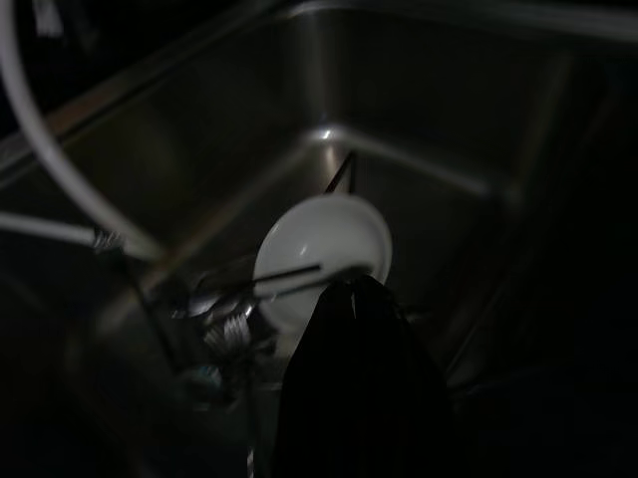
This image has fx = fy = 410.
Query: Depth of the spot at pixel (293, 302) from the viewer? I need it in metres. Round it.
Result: 0.44m
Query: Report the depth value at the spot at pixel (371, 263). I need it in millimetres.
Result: 434mm
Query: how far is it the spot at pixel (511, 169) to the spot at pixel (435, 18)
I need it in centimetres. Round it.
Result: 19cm
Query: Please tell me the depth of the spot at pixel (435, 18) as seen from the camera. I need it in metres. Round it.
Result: 0.42m
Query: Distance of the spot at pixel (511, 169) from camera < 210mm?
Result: nope
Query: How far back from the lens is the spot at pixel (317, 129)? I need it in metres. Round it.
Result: 0.58m
